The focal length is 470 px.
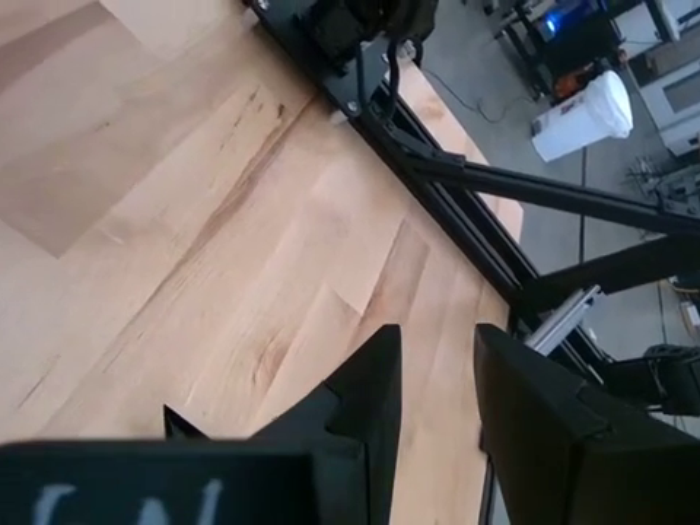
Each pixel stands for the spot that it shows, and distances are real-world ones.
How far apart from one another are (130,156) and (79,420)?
15.2cm

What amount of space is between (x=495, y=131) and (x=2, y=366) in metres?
2.935

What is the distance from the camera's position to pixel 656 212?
410 millimetres

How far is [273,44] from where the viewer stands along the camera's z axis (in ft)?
1.366

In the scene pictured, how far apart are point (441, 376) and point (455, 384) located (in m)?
0.023

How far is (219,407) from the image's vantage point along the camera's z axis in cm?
28.5

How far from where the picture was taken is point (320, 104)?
0.435m

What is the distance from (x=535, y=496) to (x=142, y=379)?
24.0 centimetres

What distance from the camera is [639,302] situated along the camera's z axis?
347.9 cm

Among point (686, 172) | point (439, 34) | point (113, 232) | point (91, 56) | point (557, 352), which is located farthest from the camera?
point (686, 172)

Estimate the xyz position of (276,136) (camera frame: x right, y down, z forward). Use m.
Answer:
(-0.057, -0.101, 0.385)

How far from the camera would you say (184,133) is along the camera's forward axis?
12.94 inches

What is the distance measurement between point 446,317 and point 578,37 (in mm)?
3670

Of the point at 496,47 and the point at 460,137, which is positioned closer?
the point at 460,137

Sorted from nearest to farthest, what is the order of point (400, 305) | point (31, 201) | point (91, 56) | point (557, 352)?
point (31, 201)
point (91, 56)
point (400, 305)
point (557, 352)

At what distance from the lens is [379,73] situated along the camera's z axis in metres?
0.462

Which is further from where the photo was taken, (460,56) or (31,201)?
(460,56)

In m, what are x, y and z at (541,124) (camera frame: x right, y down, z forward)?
(1.357, -0.975, 3.216)

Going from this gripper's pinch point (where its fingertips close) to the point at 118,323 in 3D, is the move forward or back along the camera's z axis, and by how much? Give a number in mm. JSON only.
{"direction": "forward", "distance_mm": 156}

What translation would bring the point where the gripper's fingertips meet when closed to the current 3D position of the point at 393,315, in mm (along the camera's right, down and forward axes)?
(18, 27, 306)

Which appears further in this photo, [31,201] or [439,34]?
[439,34]

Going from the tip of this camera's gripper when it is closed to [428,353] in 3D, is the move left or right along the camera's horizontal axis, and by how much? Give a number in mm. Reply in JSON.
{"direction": "right", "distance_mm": 52}

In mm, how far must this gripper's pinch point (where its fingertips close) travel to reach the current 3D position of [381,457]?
39

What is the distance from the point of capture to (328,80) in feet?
1.369

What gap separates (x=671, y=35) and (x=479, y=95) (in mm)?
1426

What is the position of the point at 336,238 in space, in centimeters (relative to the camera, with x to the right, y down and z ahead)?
(-1.0, -2.0, 39.5)

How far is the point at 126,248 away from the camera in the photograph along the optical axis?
0.915 ft
